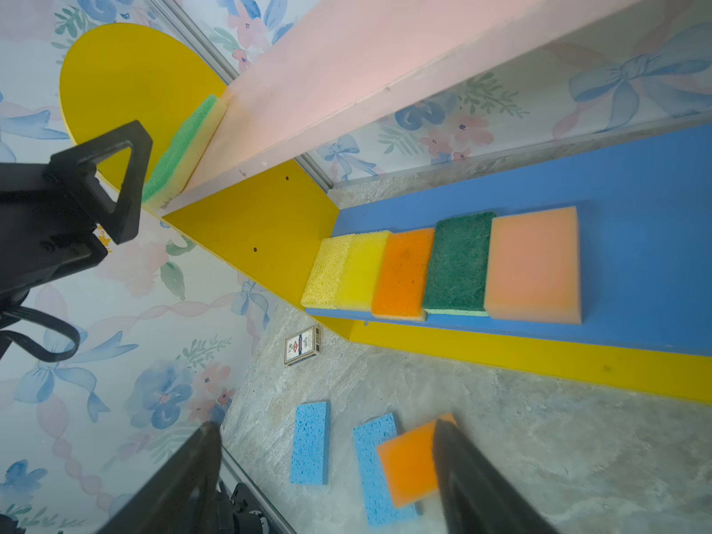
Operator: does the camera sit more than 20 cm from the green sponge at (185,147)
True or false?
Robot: True
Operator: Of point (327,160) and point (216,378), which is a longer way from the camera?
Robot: Point (327,160)
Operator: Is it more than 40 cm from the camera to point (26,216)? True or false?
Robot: False
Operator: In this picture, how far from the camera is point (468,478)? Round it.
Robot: Around 7 cm
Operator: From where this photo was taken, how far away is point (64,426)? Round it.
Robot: Around 52 cm
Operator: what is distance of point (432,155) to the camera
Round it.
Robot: Around 71 cm
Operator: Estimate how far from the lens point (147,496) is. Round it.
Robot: Around 6 cm
